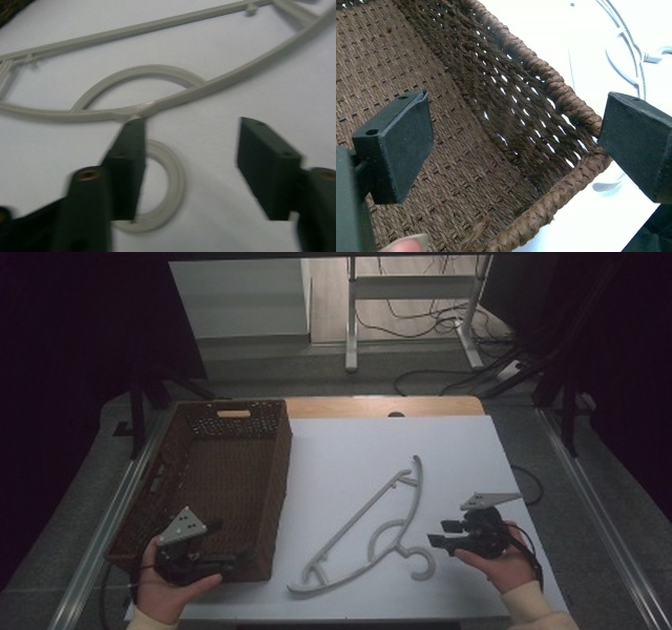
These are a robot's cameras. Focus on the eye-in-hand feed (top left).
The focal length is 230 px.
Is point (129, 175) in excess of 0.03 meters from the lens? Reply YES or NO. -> YES
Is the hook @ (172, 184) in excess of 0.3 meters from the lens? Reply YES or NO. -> NO
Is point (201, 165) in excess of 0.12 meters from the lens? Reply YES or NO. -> YES
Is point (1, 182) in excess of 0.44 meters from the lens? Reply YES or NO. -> NO
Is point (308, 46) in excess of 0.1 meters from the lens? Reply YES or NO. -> YES
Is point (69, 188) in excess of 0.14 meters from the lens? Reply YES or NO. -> NO
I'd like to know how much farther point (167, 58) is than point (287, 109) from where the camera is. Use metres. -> It's 0.045 meters farther away.
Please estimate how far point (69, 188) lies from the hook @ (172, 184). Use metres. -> Around 0.104 meters.
